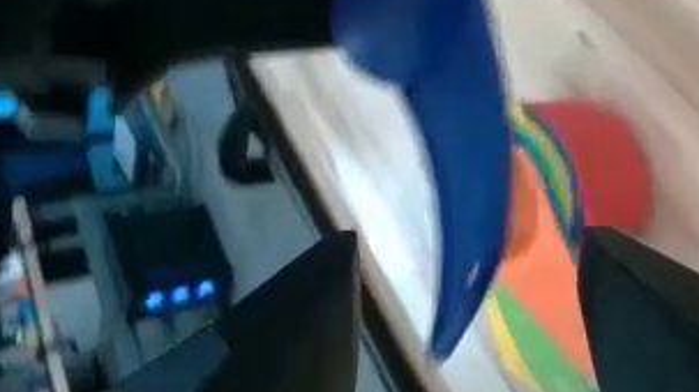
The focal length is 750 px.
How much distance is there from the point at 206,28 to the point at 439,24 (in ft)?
0.215

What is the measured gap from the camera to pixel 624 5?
0.338 metres

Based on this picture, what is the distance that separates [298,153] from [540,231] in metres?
0.403

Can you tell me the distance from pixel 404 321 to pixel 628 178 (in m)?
0.272

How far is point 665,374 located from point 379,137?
48.6 centimetres

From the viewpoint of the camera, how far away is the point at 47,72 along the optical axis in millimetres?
192

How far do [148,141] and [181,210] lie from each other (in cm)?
75.8

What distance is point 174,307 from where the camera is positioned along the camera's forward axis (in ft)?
11.445

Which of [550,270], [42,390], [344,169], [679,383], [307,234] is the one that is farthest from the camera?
[42,390]

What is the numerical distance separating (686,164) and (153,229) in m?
3.390

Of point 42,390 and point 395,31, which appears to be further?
point 42,390

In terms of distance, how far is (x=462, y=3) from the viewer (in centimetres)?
15.7

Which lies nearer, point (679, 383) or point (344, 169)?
point (679, 383)

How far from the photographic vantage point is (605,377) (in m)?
0.095

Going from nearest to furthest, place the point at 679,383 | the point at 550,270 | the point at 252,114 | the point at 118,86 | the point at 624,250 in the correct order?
the point at 679,383, the point at 624,250, the point at 118,86, the point at 550,270, the point at 252,114

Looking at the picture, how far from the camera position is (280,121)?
719mm

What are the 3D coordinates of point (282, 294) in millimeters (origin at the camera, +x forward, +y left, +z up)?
(84, 7, -11)

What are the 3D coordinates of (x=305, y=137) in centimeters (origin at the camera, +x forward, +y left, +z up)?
(67.7, 3.8, 5.4)

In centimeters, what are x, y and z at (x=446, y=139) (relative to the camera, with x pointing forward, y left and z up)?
(16.0, -2.1, 1.2)

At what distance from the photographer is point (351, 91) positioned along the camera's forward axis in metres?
0.588

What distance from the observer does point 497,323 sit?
367 mm

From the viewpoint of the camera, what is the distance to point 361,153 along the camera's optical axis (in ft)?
1.933

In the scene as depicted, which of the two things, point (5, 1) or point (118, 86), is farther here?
point (118, 86)
